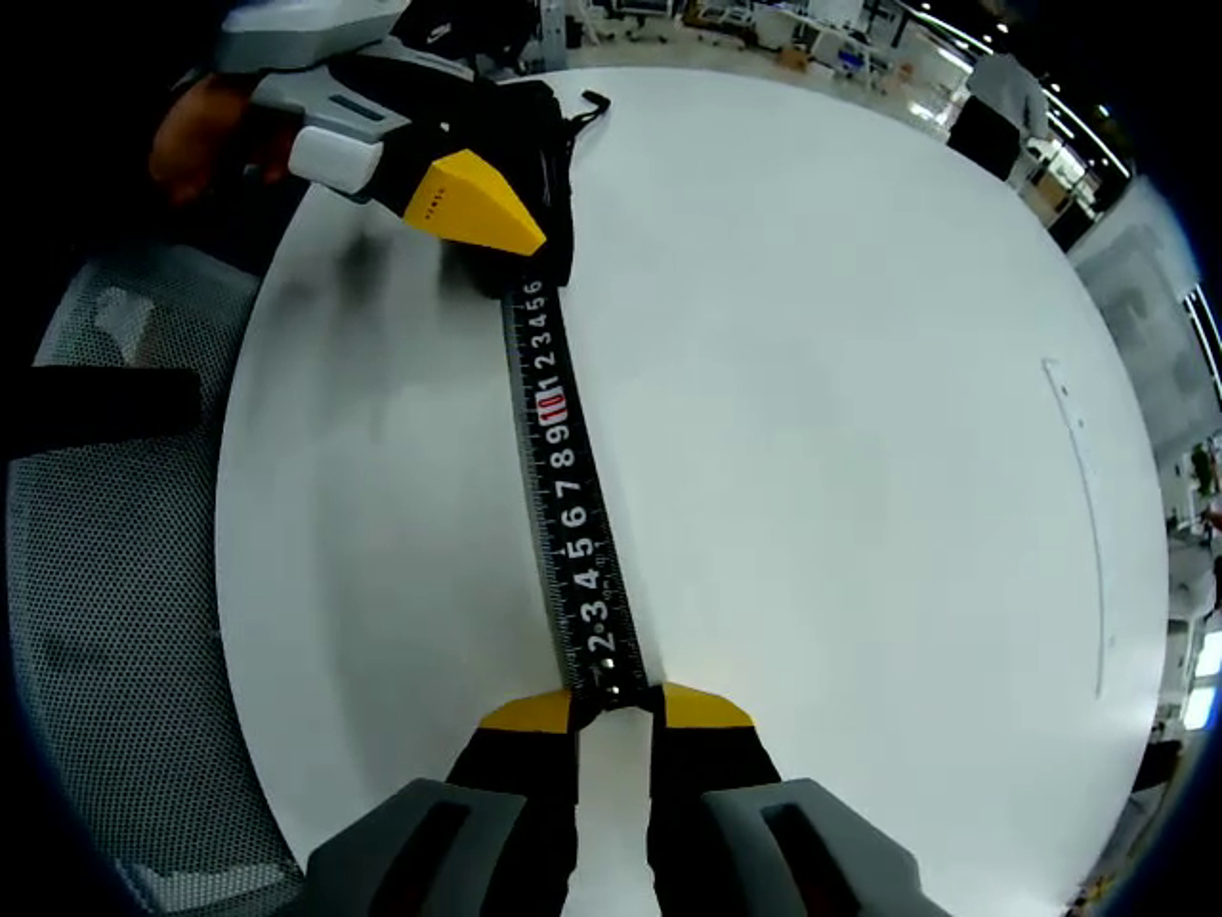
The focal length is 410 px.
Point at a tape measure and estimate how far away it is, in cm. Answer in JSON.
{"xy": [575, 545], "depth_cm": 12.4}
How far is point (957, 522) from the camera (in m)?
0.146
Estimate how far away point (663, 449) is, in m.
0.149
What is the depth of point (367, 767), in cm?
11.6
